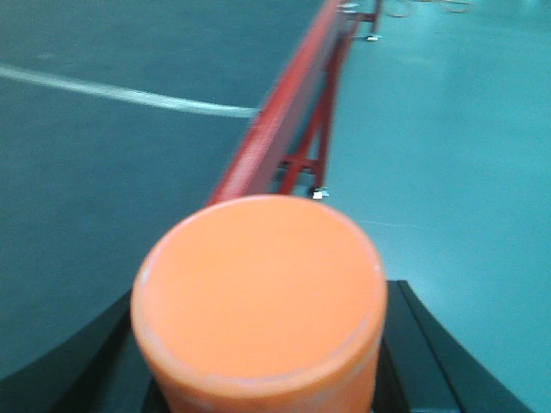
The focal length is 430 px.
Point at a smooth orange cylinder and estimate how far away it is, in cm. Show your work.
Pixel: (257, 292)
Opposite edges: (132, 303), (386, 303)
Size in pixels = 386 − 132 = 254 px
Actual size ≈ 4.9 cm
Depth = focal length × actual size ÷ size in pixels = 430 × 4.9 ÷ 254 = 8.3 cm
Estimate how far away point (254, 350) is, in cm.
7.4
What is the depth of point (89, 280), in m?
0.40
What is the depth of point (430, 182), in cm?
168.1
